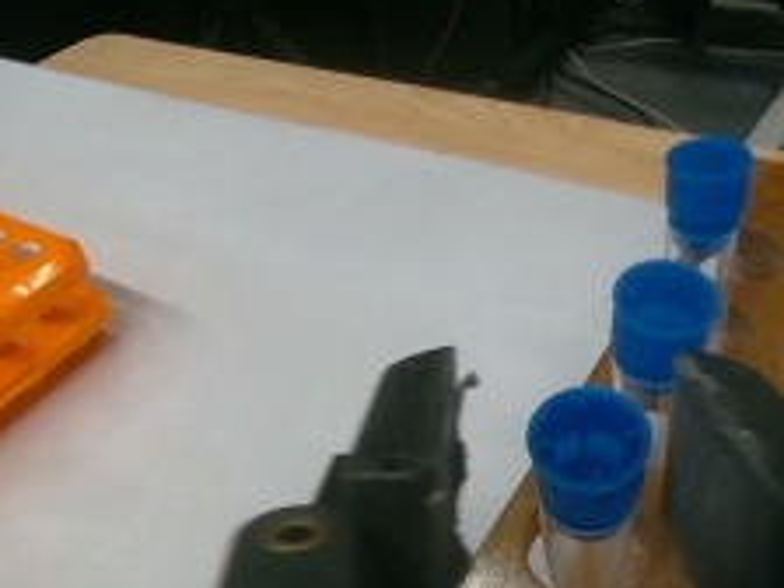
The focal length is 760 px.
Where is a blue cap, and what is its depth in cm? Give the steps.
Position in the image: (589, 428)
Edge pixels: (569, 529), (600, 389)
Span in the image = √((600 - 569)² + (529 - 389)²) = 143 px
Real span ≈ 1.7 cm
Distance = focal length · real span / span in the image = 760 · 1.7 / 143 = 9.0 cm
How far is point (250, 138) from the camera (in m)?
0.430
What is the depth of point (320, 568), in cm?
6.7
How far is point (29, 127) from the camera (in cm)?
46.4
